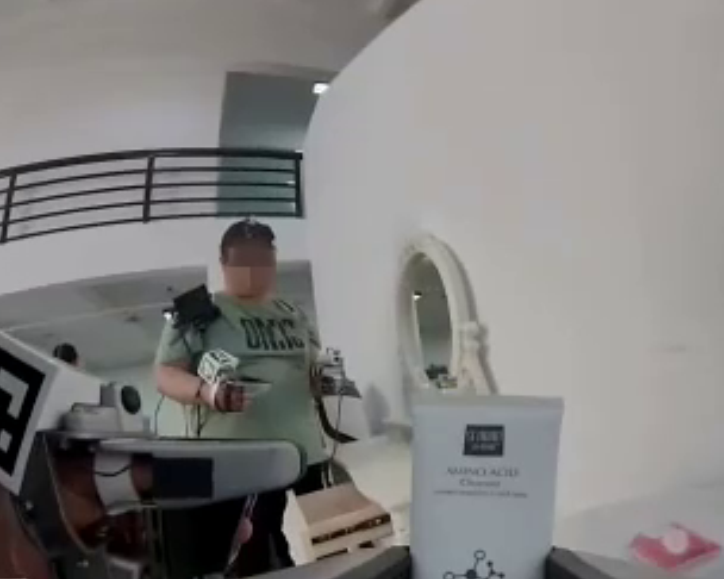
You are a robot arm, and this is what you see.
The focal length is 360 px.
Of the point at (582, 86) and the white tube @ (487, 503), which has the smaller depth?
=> The white tube @ (487, 503).
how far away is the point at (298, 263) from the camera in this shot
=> 396.0 centimetres.
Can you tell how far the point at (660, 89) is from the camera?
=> 55.8 centimetres.
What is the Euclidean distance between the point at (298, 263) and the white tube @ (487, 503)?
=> 394.9 centimetres.
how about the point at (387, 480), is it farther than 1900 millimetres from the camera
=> Nope.
